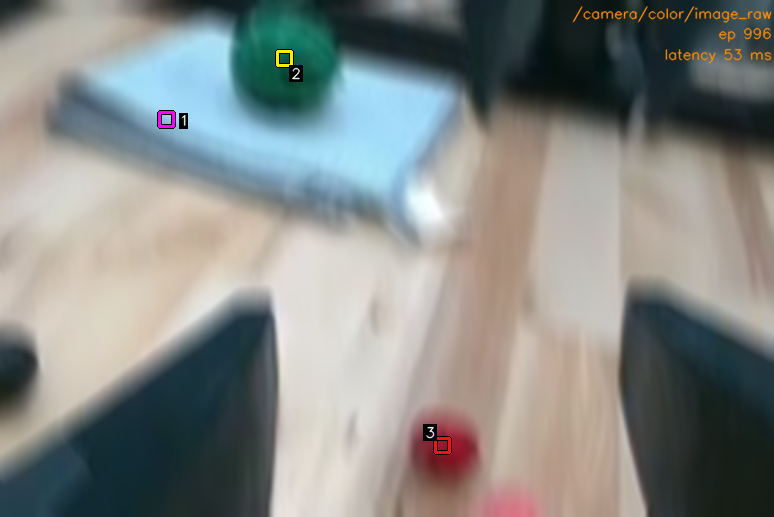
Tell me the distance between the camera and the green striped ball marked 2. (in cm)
56.2
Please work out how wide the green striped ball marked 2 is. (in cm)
6.1
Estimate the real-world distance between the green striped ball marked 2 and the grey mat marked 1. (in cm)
7.2
